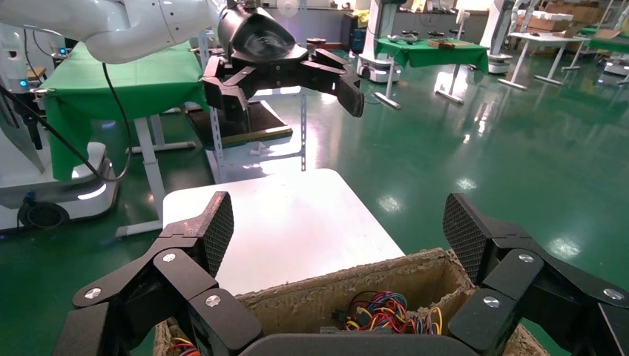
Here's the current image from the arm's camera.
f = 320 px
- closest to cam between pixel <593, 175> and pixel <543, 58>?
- pixel <593, 175>
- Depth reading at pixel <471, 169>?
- 2.24 m
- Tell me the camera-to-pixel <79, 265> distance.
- 1.53 m
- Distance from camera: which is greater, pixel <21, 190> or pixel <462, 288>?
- pixel <21, 190>
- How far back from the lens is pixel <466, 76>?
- 4.05 m
